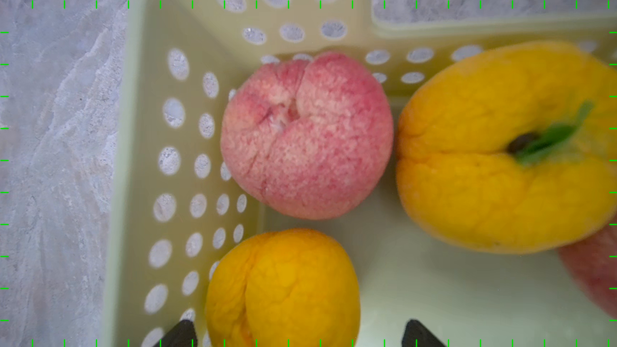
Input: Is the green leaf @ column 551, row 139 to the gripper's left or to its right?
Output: right
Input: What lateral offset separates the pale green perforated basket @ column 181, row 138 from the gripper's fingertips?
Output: left 0.044 meters
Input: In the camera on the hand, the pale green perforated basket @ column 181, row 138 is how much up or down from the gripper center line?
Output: up 0.066 meters
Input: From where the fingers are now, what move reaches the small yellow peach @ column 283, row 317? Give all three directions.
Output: left 0.007 meters, up 0.016 meters, back 0.005 meters
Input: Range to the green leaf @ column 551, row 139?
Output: 0.063 meters
